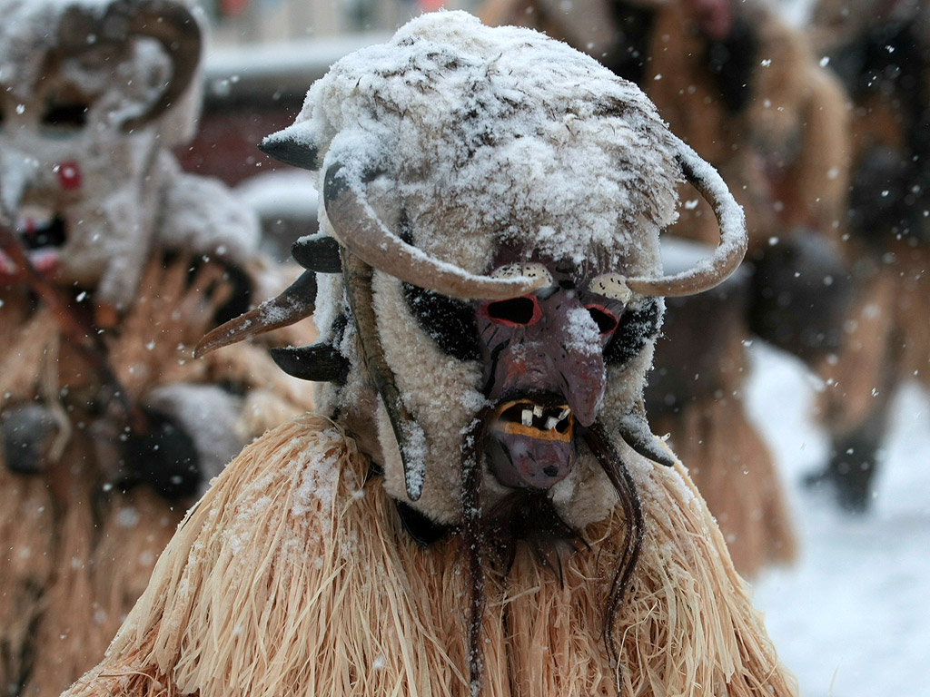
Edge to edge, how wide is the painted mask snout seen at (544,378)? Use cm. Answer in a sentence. Edge to edge, the painted mask snout seen at (544,378) spans 9.8 cm.
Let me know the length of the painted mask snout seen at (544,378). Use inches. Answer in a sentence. Lengthwise, the painted mask snout seen at (544,378) comes in at around 6.8 in.
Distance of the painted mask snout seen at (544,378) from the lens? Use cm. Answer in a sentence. The z-distance from the camera to the painted mask snout seen at (544,378) is 119.7 cm.
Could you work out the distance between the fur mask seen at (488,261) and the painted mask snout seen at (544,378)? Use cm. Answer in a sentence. The distance of the fur mask seen at (488,261) from the painted mask snout seen at (544,378) is about 10.4 cm.
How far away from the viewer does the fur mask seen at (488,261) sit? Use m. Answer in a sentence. Measured from the camera, the fur mask seen at (488,261) is 1.194 m away.
